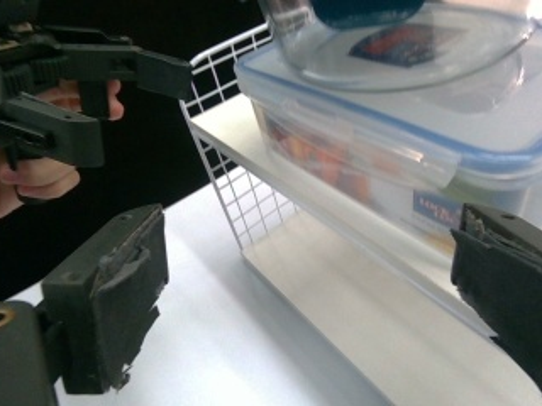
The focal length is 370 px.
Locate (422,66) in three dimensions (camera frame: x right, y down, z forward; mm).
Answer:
(73, -66, 175)

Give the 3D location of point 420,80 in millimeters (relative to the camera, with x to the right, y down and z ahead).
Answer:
(71, -58, 172)

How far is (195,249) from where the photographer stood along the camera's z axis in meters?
0.511

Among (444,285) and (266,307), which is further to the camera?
(266,307)

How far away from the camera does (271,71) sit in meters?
0.221

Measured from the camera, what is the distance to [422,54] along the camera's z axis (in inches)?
7.01

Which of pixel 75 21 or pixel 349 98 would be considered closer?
pixel 349 98

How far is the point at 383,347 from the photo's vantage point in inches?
13.21

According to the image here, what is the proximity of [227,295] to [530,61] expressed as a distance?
0.368 meters

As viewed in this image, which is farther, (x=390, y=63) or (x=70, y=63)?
(x=70, y=63)

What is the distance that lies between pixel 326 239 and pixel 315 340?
0.126m

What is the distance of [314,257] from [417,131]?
305 mm

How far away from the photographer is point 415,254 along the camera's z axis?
0.178 metres

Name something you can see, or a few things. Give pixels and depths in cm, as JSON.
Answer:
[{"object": "box", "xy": [444, 127], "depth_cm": 14.2}]

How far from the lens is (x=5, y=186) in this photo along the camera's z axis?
26.2 centimetres

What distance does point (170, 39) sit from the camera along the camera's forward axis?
113.1 cm

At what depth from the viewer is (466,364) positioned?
1.012 feet

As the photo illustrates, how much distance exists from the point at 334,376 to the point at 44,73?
1.086 ft
